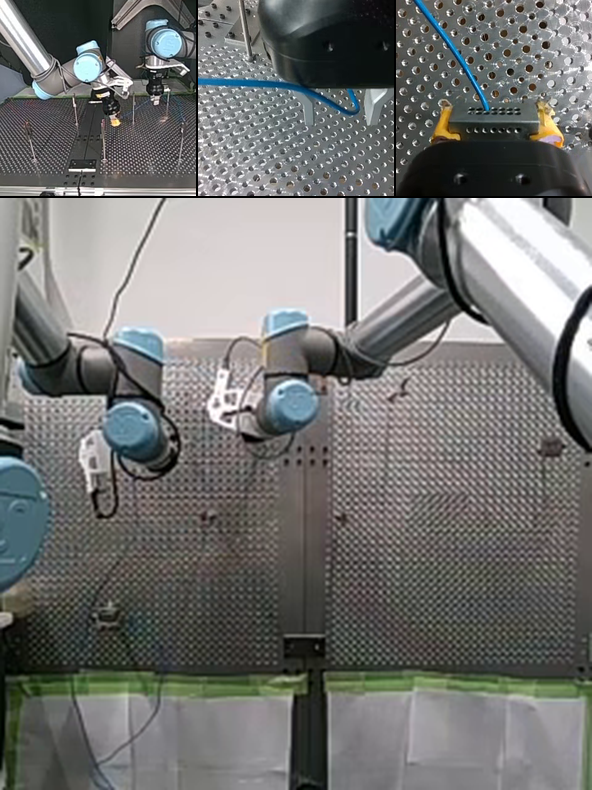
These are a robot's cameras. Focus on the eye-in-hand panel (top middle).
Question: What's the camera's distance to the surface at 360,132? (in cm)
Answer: 33.8 cm, roughly.

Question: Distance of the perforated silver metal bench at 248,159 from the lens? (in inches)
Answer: Its depth is about 12.3 in.

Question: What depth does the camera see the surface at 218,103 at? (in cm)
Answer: About 36.9 cm.

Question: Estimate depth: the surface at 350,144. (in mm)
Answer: It's 326 mm away.

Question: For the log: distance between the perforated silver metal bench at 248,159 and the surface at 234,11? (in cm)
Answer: The distance is about 32.9 cm.

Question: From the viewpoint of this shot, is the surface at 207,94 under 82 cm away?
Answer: Yes.

